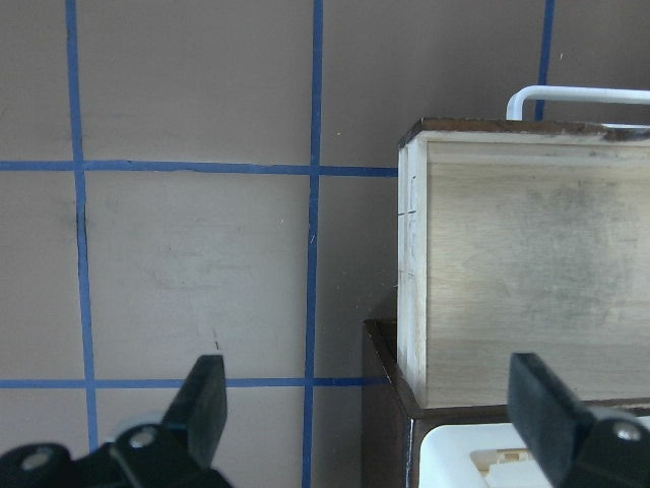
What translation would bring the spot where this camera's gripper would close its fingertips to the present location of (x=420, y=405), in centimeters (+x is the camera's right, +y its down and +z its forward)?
(5.4, 8.2, 19.3)

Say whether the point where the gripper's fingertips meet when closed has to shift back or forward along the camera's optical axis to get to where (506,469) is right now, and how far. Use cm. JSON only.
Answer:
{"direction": "forward", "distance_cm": 12.0}

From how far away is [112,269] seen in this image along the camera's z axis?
50.2cm

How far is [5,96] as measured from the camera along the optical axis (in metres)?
0.467

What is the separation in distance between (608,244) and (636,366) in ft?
0.368

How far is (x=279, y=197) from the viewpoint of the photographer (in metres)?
0.504

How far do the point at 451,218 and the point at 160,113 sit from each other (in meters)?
0.306

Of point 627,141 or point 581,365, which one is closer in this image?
point 627,141

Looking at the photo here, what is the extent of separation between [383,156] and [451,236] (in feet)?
0.454

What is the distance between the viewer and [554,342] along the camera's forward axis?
0.415 metres

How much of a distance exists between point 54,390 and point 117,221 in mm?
202

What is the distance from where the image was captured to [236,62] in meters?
0.479

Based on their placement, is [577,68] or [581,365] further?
[577,68]

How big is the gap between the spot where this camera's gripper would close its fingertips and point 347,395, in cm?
40.8

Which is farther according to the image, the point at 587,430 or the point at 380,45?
the point at 380,45

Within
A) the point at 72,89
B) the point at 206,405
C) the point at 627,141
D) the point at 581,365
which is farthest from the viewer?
the point at 72,89

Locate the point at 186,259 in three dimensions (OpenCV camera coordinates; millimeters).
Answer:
(-157, 18, 506)

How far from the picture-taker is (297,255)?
51.4 centimetres

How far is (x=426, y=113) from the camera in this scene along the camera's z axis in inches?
19.75

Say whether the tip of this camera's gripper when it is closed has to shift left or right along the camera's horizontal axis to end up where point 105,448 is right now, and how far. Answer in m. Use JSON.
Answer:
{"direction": "left", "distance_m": 0.058}

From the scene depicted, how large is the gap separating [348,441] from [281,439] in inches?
3.06

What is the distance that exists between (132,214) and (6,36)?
0.206 metres

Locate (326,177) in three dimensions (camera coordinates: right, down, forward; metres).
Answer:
(-0.007, -0.069, 0.504)

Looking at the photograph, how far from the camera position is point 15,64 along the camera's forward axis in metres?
0.464

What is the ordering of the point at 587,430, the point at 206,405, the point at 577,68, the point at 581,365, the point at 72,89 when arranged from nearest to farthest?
1. the point at 587,430
2. the point at 206,405
3. the point at 581,365
4. the point at 72,89
5. the point at 577,68

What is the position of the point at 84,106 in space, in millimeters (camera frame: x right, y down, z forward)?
(-249, -137, 474)

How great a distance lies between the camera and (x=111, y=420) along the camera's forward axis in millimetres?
527
